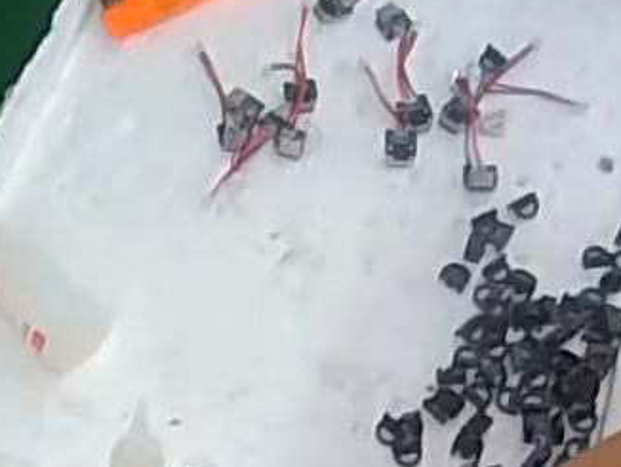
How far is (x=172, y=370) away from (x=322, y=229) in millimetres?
77

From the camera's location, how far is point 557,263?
1.327 feet

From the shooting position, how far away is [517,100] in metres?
0.44

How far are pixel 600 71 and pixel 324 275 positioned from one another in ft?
0.44

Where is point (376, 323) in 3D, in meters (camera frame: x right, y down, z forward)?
(0.023, 0.032, 0.401)

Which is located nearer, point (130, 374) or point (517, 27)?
point (130, 374)

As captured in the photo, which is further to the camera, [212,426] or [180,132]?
[180,132]

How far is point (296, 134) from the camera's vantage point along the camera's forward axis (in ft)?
1.43

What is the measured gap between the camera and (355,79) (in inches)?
17.82

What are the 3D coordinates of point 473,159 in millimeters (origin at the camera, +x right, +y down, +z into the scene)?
(61, -28, 429)

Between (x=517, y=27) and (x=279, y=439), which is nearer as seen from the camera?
(x=279, y=439)

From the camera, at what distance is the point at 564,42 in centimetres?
44.7

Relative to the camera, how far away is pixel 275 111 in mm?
442

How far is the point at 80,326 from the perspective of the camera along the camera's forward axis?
40.2 centimetres

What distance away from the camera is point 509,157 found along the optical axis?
1.407 feet

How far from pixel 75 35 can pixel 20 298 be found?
0.11 meters

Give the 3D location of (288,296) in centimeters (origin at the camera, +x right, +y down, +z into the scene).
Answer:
(-0.8, 2.3, 40.9)

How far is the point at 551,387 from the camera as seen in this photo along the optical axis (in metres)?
0.38

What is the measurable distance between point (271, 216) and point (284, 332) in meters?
0.05

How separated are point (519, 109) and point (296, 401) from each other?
0.14m

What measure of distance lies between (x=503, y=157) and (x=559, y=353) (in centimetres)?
8.2
